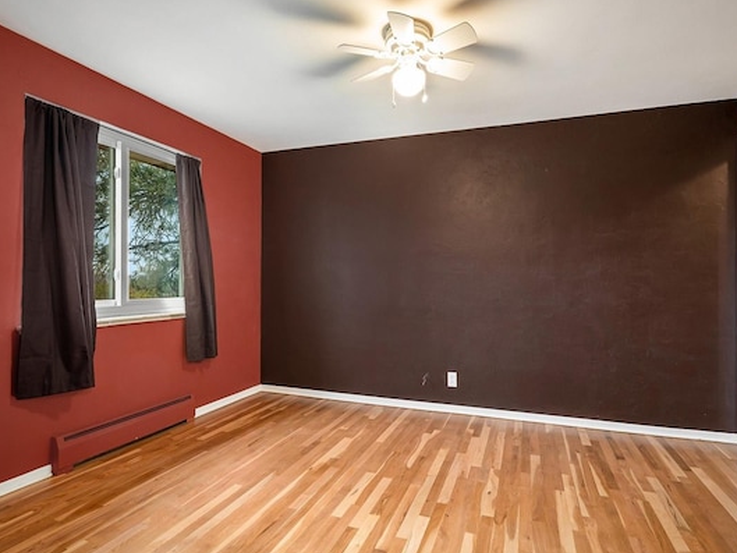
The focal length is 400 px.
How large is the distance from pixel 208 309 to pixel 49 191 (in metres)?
1.51

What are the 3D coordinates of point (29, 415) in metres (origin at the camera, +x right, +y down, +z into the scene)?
(-2.02, 0.83, 2.45)

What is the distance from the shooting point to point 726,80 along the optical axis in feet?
8.99

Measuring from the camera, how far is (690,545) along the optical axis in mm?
1833

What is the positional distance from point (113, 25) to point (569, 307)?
3735mm

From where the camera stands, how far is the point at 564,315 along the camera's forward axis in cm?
345

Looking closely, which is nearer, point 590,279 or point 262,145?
point 590,279

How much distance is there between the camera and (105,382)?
2.88 meters

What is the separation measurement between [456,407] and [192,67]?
3451 millimetres

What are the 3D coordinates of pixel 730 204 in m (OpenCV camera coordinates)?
(2.78, -0.56, 3.05)

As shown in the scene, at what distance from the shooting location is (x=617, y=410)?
3.28 meters

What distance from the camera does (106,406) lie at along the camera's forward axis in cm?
289

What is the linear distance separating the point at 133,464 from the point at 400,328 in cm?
240

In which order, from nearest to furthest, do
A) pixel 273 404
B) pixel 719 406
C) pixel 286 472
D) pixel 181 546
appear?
1. pixel 181 546
2. pixel 286 472
3. pixel 719 406
4. pixel 273 404

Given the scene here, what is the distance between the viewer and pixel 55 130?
2.55 metres

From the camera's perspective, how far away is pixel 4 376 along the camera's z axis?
2344 millimetres

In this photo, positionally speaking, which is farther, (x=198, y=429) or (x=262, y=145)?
(x=262, y=145)

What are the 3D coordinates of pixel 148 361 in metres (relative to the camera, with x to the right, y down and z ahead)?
(-1.73, 0.67, 3.21)

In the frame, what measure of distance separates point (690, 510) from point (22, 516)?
3495 millimetres

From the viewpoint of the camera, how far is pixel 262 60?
2610 mm

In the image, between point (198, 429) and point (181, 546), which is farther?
point (198, 429)

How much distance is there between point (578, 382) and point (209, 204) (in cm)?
369

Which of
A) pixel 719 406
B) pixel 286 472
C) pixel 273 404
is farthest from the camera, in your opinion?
pixel 273 404
